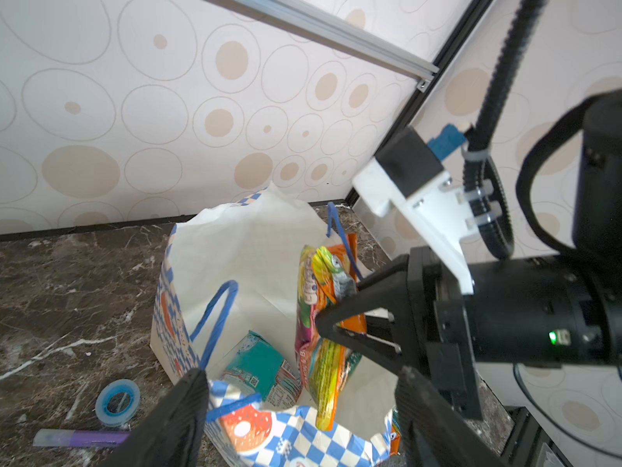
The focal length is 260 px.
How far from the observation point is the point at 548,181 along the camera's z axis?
0.592 metres

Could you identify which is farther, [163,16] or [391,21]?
[391,21]

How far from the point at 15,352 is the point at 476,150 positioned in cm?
55.4

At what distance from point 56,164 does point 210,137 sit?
25.1 centimetres

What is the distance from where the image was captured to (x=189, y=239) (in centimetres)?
26.6

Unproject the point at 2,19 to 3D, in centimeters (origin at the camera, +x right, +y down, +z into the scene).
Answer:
(-34.7, -22.5, 28.0)

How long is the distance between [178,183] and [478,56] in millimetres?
773

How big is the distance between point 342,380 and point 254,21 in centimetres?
49.1

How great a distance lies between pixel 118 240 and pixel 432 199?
0.556 m

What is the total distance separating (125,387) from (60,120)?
37.5 centimetres

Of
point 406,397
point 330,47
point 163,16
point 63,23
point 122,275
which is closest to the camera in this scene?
point 406,397

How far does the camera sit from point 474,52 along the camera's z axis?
0.663m

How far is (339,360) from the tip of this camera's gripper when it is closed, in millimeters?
111

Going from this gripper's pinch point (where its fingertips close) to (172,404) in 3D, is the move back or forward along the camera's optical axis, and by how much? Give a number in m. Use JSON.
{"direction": "back", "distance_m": 0.023}

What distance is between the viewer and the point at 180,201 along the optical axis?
59.7 centimetres

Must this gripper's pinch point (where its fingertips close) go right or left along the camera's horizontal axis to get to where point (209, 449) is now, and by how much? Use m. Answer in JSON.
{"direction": "left", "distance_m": 0.139}

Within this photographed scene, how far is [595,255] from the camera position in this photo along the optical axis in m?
0.123

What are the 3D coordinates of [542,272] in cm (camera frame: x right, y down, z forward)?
(12.4, 1.9, 14.4)

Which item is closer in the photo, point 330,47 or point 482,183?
point 482,183

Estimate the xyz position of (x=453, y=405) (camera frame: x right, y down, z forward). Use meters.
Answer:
(0.074, 0.084, 0.139)

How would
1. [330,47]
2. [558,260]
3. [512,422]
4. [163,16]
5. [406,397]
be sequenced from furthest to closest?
[512,422], [330,47], [163,16], [558,260], [406,397]

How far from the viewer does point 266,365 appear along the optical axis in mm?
441

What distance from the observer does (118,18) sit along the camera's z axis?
330 millimetres

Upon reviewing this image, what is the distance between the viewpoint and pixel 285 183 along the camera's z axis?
0.755m

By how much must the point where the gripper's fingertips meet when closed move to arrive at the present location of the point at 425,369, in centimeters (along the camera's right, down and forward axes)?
(7.1, 2.5, 6.2)

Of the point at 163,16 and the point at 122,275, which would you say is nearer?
the point at 163,16

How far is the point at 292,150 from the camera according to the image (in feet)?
2.219
